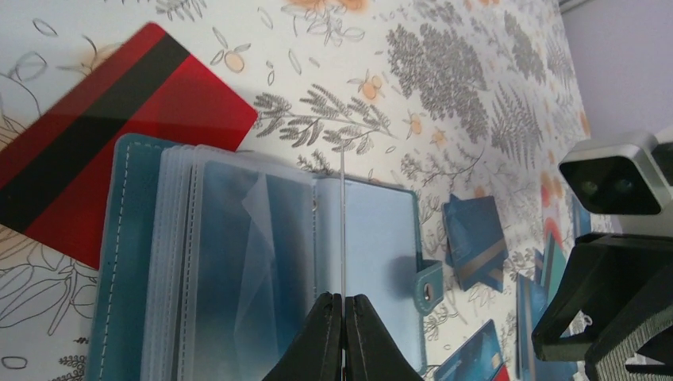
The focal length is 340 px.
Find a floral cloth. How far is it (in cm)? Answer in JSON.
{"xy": [424, 83], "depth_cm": 25.8}
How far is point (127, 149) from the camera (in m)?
0.116
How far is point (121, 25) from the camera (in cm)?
12.3
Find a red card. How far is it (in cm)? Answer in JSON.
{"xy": [152, 94], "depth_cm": 12.6}
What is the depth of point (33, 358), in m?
0.093
